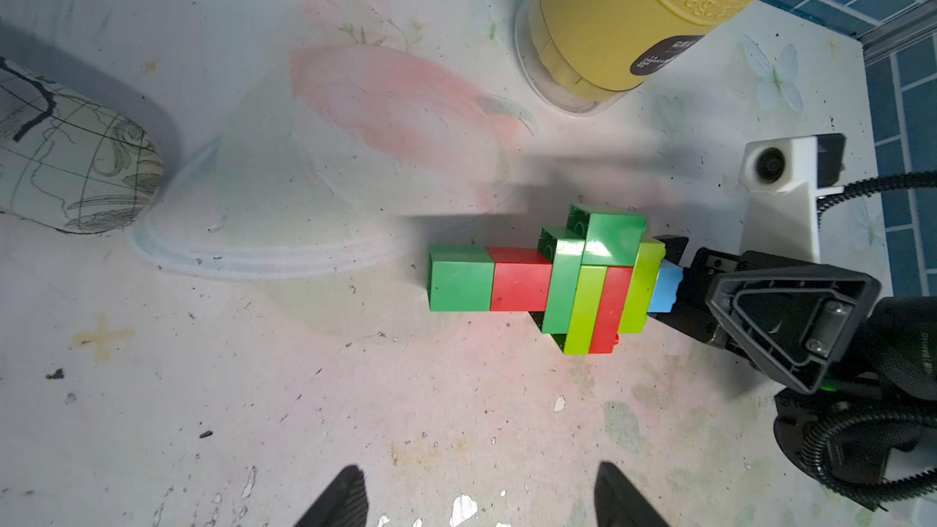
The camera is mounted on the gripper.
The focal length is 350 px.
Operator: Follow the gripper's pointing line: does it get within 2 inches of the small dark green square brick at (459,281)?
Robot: Yes.
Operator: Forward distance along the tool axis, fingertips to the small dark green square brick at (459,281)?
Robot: Around 115 millimetres.
